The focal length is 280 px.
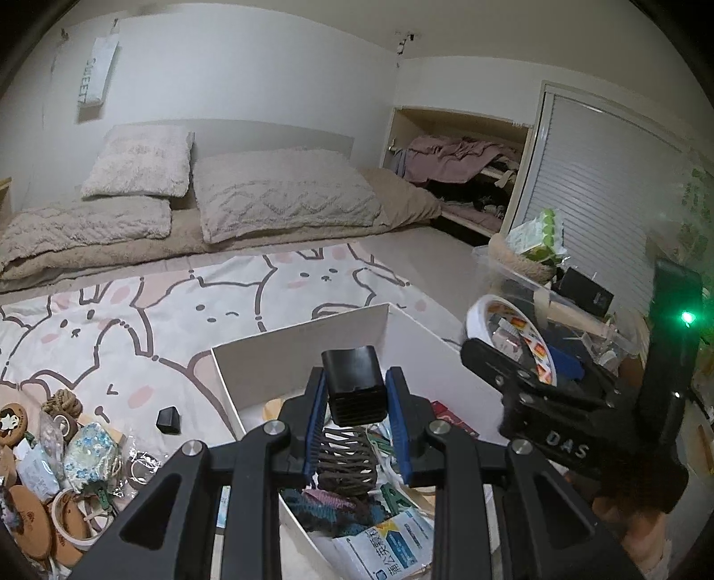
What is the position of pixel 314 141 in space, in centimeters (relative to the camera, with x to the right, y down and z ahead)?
(-18.9, -77.7, 112.2)

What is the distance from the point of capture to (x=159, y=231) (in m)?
0.586

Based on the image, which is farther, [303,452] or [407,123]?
[407,123]

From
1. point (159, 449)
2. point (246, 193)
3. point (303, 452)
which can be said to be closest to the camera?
point (303, 452)

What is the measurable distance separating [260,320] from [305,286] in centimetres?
15.9

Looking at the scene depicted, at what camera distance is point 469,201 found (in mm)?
1220

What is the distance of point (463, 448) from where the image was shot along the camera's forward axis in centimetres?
6.6

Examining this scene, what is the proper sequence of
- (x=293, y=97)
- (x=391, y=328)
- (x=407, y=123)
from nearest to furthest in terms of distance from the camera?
(x=391, y=328)
(x=293, y=97)
(x=407, y=123)

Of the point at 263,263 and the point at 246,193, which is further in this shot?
the point at 246,193

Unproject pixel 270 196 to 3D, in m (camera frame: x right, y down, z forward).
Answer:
(-0.262, -0.340, 0.777)

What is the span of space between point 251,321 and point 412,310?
13.67 inches

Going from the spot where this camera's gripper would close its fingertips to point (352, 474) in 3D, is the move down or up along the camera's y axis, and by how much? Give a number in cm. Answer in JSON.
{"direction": "down", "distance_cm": 12.0}

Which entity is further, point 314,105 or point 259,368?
point 314,105

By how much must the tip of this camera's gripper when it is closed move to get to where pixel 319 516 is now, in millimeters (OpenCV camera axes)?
(-32, 158, 65)

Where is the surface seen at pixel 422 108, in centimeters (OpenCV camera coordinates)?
(34.8, -100.7, 109.8)

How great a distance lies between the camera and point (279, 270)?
64.9 centimetres

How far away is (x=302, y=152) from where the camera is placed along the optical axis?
97.6 centimetres

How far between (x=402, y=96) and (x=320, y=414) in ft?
5.311

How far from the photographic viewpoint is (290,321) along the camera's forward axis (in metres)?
0.506

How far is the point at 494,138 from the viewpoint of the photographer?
1075mm

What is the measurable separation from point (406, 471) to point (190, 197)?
992 mm

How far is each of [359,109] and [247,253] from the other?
1.019 meters

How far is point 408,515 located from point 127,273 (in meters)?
0.753

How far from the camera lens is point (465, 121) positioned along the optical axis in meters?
1.049

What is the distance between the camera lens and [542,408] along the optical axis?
0.088 metres

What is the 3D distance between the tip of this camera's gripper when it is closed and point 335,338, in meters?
0.240

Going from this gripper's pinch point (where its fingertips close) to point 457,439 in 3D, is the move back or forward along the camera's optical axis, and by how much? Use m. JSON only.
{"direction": "back", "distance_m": 0.061}
